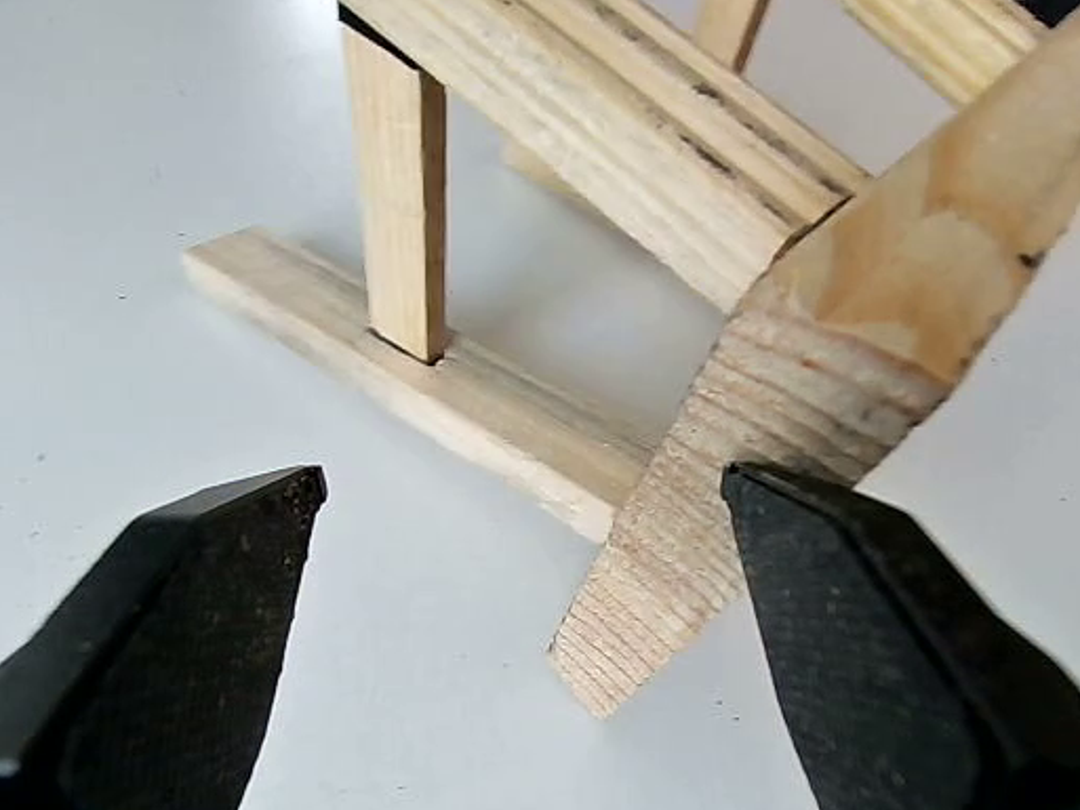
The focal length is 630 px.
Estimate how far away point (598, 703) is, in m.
0.174
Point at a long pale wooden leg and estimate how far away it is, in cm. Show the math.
Position in the image: (868, 320)
Edges: (777, 260), (929, 412)
Size in pixels = sqrt((929 - 777)^2 + (412 - 260)^2) = 215 px
Actual size: about 2.9 cm
Distance from the camera = focal length * actual size / size in pixels = 630 * 2.9 / 215 = 8.5 cm
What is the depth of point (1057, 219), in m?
0.076
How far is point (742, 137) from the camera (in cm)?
11.7
